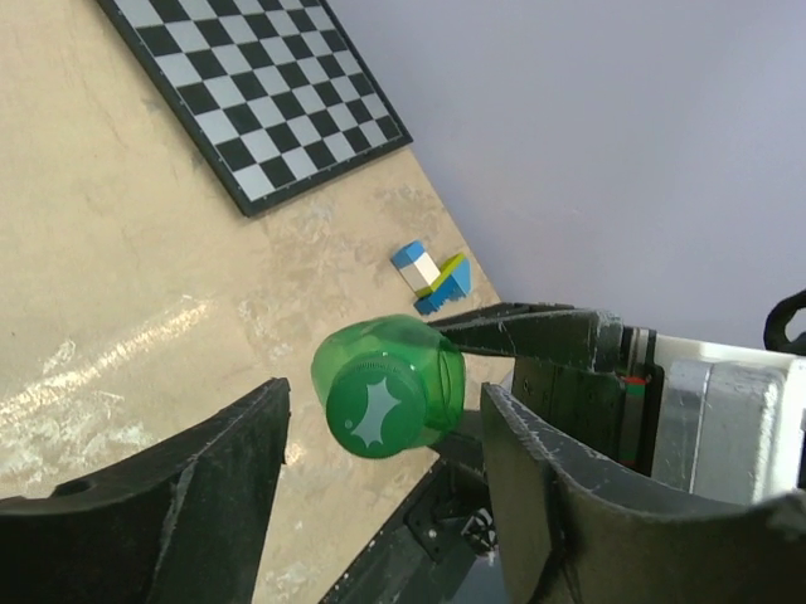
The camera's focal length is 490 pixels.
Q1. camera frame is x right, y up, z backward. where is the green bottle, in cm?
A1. -0.7, -2.0, -14.4

